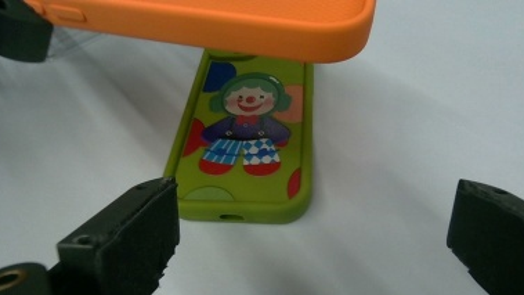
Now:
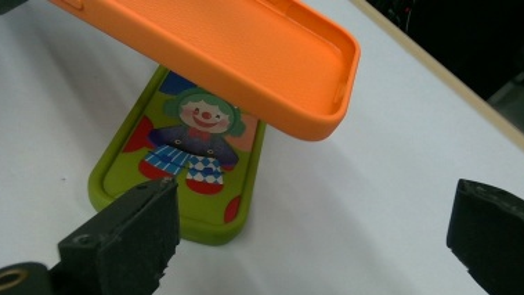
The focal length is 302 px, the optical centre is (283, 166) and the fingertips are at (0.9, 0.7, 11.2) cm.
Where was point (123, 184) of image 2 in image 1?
[188, 186]
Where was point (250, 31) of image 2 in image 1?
out of view
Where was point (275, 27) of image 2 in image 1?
out of view
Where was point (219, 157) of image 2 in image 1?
[271, 136]
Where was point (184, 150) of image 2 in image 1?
[236, 138]
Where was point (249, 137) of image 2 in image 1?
[297, 107]
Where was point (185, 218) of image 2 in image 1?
[249, 202]
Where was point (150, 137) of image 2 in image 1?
[203, 136]
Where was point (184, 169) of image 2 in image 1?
[240, 157]
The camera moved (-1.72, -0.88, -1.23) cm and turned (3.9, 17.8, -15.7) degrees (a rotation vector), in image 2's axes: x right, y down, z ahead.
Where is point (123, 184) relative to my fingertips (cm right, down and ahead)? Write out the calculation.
Same point in image 1: (188, 186)
Lens distortion: small
With the camera's turn undone = (188, 186) rotated by (-3.9, -17.8, 15.7) degrees = (65, 166)
Parallax in x = 65 - 123 = -58 px
Pixels from centre = 65 - 283 = -218 px
Depth = (focal length * move right - pixels from centre * move ahead) / parallax = (302 * (-1.72) - (-218) * (-1.23)) / (-58) = (-519.44 - 268.14) / (-58) = -787.58 / (-58) = 13.6 cm
Right of the camera = (x - centre x) * depth / focal length = (123 - 283) * 13.6 / 302 = -7.2 cm
Down from the camera = (y - centre y) * depth / focal length = (184 - 166) * 13.6 / 302 = 0.8 cm
Offset = (right, down, depth) - fingertips = (-7.2, 0.8, 13.6) - (0.9, 0.7, 11.2) = (-8.1, 0.1, 2.4) cm
If I closed now, would that point be between the fingertips? no
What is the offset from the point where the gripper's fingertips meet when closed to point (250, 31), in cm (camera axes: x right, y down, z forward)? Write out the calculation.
Same point in image 1: out of view, so can't triangulate
Depth: about 12.6 cm
Right of the camera = (x - centre x) * depth / focal length = (250 - 283) * 12.6 / 302 = -1.4 cm
Down from the camera = (y - centre y) * depth / focal length = (31 - 166) * 12.6 / 302 = -5.6 cm
Offset = (right, down, depth) - fingertips = (-1.4, -5.6, 12.6) - (0.9, 0.7, 11.2) = (-2.3, -6.3, 1.4) cm
If I closed now, would that point be between the fingertips? no
